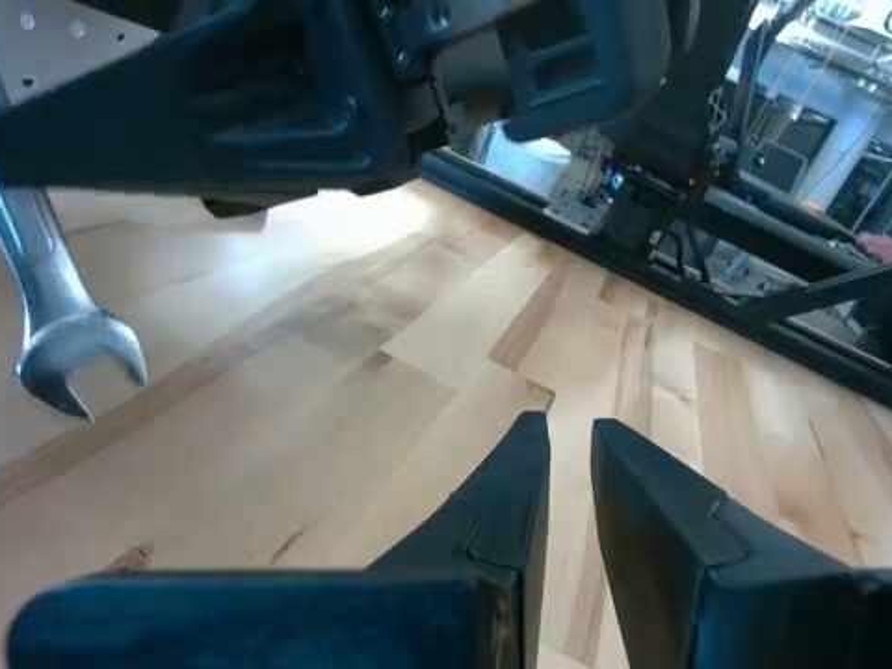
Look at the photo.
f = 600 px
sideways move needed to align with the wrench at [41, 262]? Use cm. left by 10.7
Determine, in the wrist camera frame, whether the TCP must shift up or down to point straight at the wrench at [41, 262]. up
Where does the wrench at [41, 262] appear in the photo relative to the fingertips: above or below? above
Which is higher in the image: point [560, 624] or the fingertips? the fingertips
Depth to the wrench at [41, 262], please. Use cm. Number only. 12.1
